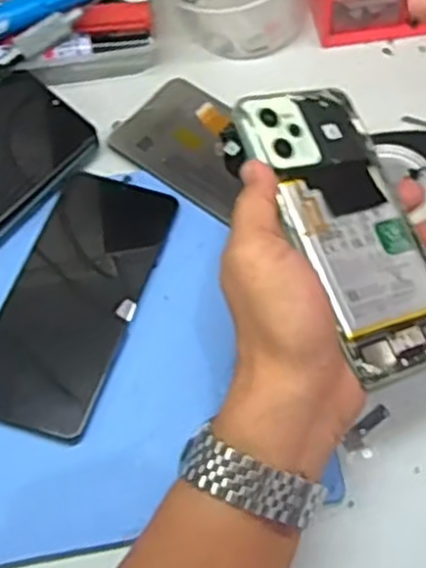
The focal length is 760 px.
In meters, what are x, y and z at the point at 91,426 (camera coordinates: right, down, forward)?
(-0.064, 0.076, 0.416)

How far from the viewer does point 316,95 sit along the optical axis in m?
0.420

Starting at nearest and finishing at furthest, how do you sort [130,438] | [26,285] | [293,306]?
[293,306] → [130,438] → [26,285]

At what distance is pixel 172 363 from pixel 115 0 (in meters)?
0.260

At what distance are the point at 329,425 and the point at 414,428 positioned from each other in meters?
0.096

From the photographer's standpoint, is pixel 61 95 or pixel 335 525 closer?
pixel 335 525

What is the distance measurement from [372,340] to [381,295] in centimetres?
2.6

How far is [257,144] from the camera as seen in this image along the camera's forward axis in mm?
388

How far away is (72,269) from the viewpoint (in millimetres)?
759

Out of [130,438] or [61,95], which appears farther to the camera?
[61,95]

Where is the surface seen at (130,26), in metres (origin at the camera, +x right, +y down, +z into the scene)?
(-0.055, -0.173, 0.513)

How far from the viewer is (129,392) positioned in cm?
42.3

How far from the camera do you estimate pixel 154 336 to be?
0.435 metres

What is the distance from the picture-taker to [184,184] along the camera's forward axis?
481 mm

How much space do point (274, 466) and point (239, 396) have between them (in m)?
0.033

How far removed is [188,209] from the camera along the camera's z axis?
0.467 meters

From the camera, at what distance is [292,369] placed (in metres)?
0.323

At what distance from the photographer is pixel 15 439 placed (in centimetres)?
41.5

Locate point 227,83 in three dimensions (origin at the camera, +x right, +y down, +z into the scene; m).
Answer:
(0.010, -0.137, 0.518)

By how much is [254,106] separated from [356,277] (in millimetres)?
106

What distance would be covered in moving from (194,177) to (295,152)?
0.344ft

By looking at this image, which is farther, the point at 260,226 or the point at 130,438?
the point at 130,438

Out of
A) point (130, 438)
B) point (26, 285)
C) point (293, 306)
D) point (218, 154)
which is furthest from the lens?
point (26, 285)
